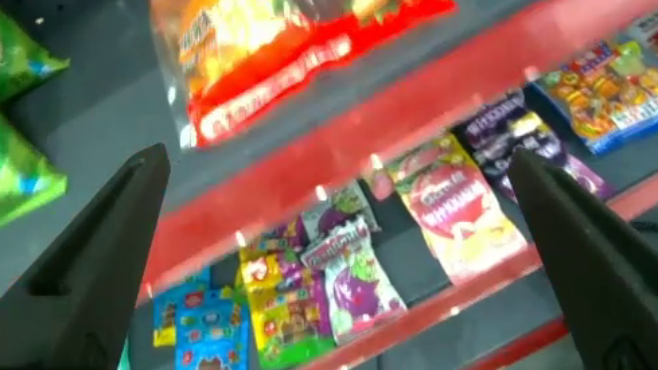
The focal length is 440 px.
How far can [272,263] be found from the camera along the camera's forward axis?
672 millimetres

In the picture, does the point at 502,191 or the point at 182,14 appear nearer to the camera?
the point at 182,14

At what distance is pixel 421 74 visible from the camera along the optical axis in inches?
10.03

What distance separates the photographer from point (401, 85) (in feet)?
0.84

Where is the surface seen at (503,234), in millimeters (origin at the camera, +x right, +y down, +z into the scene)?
(231, 67, 601)

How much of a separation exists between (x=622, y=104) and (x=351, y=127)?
0.53 meters

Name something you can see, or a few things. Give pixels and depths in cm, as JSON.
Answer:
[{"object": "red snack bag", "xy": [283, 12], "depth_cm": 24.9}]

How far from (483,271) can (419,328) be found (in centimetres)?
11.8

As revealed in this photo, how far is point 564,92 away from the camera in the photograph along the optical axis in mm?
644

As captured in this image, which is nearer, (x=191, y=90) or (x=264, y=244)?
(x=191, y=90)

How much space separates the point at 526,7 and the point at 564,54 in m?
0.04

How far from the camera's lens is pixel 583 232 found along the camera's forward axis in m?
0.10

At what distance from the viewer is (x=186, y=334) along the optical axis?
0.64 m

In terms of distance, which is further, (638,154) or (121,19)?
(638,154)

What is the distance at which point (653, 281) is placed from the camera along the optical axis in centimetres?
8.7

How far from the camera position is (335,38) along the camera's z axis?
10.25 inches

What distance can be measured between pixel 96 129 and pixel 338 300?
1.270ft

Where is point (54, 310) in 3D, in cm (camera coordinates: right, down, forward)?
(-4.6, 2.1, 7.1)
